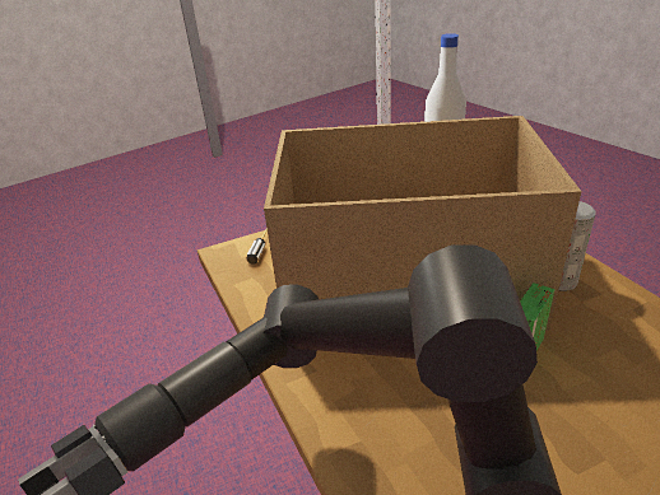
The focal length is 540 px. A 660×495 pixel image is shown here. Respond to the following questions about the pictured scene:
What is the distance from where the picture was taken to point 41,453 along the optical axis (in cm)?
155.8

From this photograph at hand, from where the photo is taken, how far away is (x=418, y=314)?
0.297 m

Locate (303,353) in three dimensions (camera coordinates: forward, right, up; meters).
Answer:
(0.556, -0.027, -0.110)

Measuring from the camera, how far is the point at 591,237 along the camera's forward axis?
7.632 ft

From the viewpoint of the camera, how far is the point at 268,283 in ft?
2.993

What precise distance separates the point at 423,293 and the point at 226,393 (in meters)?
0.283

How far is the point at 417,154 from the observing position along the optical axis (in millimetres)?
897

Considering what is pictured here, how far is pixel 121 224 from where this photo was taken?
2711 mm

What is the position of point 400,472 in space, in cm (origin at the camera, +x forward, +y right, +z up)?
(58.8, 7.9, -25.2)

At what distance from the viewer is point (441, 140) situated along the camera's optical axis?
0.884m

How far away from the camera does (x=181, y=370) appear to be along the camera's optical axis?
1.671 ft

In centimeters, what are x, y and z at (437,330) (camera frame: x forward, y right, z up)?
(27.1, 5.4, -4.2)

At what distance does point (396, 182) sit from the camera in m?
0.925

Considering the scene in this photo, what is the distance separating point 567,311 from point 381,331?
0.552 meters

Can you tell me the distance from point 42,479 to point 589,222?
73.2cm

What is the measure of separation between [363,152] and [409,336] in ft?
2.006
